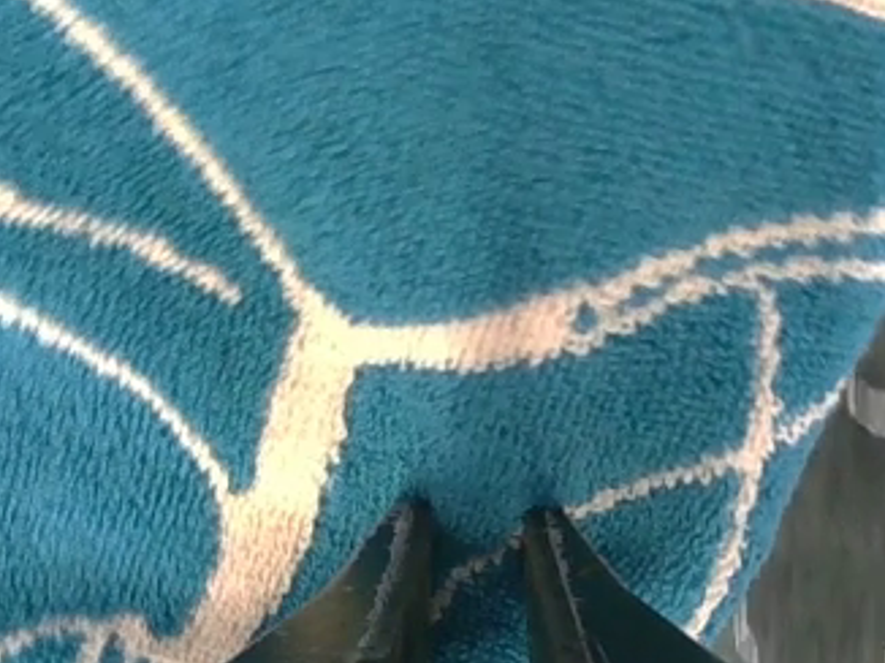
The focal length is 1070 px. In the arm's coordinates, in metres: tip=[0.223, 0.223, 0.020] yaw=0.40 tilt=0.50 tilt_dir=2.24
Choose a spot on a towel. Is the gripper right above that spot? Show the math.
Towel: at (172, 148)
Where the gripper would land: (476, 530)
Offset right in the image ~ -0.035 m
Offset up in the image ~ 0.054 m
Image right, in the arm's axes = (cos(yaw), sin(yaw)) = (cos(0.40), sin(0.40)) = (0.921, 0.389)
Image up, in the arm's axes = (-sin(yaw), cos(yaw)) = (-0.389, 0.921)
Move = offset right * image right + offset up * image up = -0.035 * (0.921, 0.389) + 0.054 * (-0.389, 0.921) = (-0.053, 0.036) m
Target = tip + move = (0.223, 0.223) + (-0.053, 0.036) = (0.170, 0.259) m
Length of the move = sqrt((-0.053)**2 + 0.036**2) = 0.064 m
Lined up (within 0.02 m)? 0.064 >= 0.02, so no
